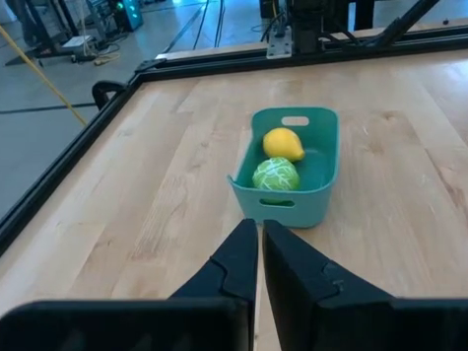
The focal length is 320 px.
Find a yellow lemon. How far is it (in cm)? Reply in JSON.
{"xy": [281, 141], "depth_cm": 37.8}
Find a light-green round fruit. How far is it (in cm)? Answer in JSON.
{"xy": [276, 176], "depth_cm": 32.4}
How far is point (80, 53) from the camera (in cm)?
381.0
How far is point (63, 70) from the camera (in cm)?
367.8
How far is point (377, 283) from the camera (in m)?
0.264
